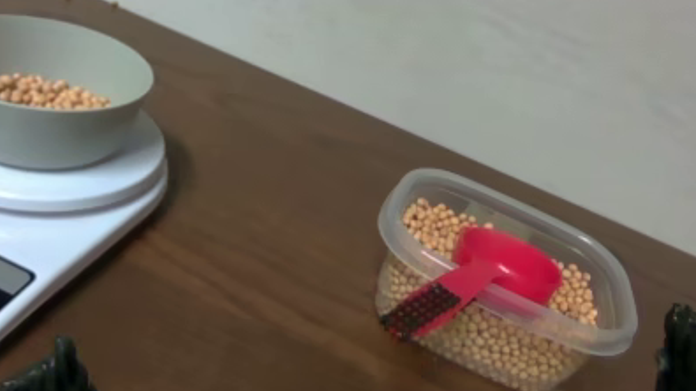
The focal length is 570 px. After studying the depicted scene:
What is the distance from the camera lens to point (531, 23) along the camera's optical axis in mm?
547

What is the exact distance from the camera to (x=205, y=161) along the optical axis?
0.447m

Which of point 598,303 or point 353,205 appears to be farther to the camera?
point 353,205

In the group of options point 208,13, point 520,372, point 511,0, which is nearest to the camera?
point 520,372

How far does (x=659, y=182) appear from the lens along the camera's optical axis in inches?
23.04

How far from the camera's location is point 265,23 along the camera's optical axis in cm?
61.5

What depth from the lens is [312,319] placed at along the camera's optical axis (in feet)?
1.137

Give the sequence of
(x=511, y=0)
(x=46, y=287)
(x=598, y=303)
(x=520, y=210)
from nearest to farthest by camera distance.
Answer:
(x=46, y=287), (x=598, y=303), (x=520, y=210), (x=511, y=0)

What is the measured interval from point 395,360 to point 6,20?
31.5 centimetres

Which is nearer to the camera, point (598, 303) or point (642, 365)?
point (598, 303)

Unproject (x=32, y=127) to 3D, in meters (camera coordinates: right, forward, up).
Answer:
(-0.158, 0.287, 0.034)

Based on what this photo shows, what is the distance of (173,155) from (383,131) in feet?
0.788

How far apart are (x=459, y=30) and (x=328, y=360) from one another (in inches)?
14.77

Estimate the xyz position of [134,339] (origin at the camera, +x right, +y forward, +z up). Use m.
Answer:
(-0.108, 0.294, -0.073)

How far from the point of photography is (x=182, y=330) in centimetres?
30.9

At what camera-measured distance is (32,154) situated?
0.301 meters

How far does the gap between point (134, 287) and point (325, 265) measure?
0.411 ft

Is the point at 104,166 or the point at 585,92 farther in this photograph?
the point at 585,92

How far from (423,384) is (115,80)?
0.273m

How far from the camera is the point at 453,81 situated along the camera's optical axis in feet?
1.942

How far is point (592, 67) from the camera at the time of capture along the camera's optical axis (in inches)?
21.73

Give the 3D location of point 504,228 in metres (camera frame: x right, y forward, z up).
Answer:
(0.109, 0.396, -0.022)

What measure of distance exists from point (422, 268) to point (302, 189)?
0.576 feet
